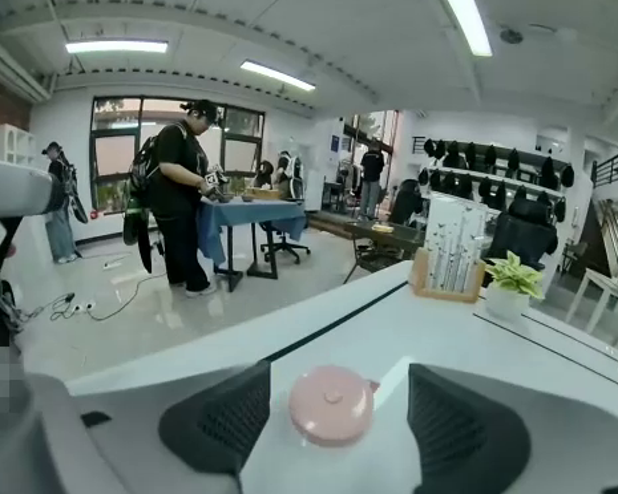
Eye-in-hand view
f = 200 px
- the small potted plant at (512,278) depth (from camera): 0.17 m
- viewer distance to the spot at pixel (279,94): 4.00 m
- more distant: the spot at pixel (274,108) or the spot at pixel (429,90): the spot at pixel (274,108)
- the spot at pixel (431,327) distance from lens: 0.18 m
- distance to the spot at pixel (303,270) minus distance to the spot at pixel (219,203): 0.90 m
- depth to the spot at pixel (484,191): 2.00 m
